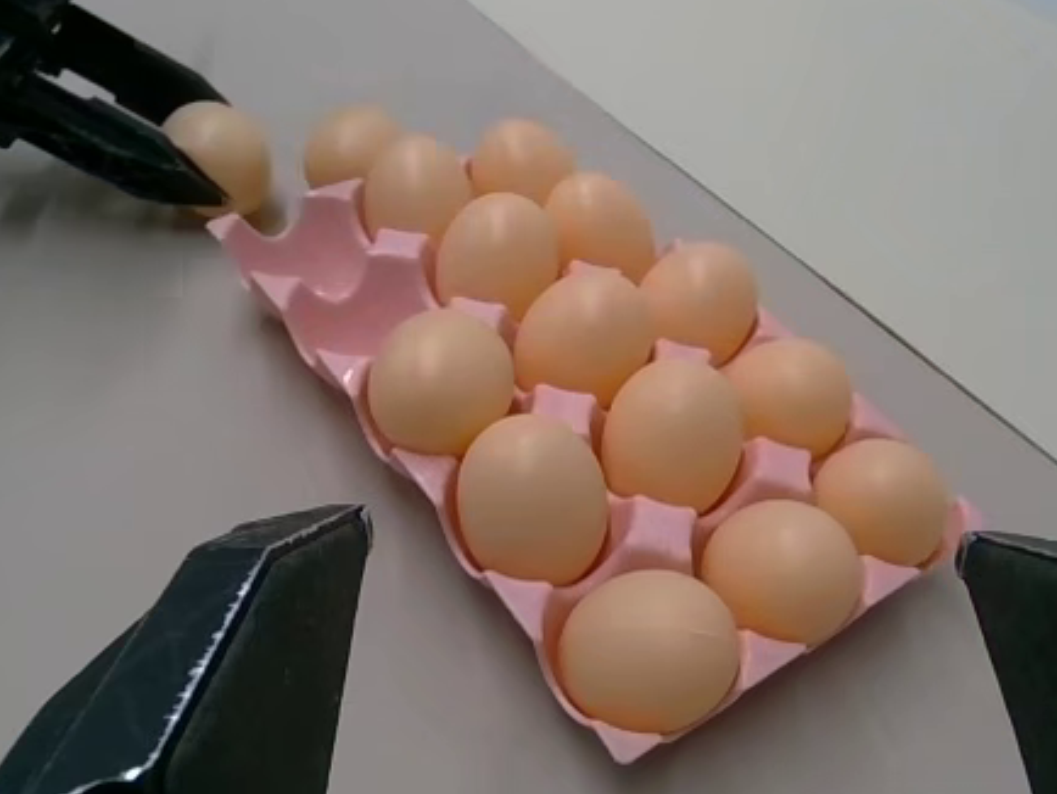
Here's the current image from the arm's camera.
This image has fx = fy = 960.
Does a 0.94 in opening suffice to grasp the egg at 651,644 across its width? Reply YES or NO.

NO

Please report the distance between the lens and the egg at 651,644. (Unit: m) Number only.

0.220

